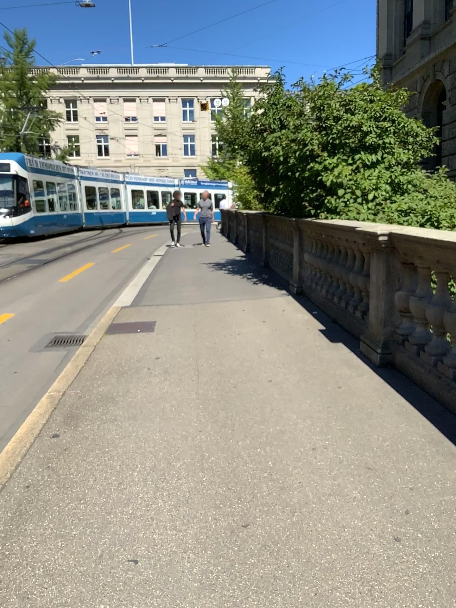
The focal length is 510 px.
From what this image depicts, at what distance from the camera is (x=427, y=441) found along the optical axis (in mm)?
2756

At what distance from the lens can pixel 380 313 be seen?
4082 millimetres

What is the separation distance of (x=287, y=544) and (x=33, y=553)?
3.33ft

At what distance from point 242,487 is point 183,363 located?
1.91 metres

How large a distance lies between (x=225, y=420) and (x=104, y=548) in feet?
4.11

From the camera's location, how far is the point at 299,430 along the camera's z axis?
2.97 metres

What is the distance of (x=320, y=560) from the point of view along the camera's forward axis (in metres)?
1.91

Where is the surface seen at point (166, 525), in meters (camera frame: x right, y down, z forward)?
(-0.27, 0.95, 2.17)

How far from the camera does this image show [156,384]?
3811 mm

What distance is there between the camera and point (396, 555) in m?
1.92

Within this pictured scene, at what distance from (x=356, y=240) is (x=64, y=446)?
2.98 m

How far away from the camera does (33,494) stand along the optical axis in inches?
96.0

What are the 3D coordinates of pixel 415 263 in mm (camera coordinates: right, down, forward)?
(1302, -269, 3547)

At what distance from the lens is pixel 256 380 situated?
3801 mm

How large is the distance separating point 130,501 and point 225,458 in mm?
570

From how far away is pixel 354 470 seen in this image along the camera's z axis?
8.25ft

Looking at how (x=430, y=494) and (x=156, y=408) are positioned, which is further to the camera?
(x=156, y=408)

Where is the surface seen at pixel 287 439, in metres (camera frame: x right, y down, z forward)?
(0.33, 0.77, 2.87)

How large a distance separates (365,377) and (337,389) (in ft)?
1.10
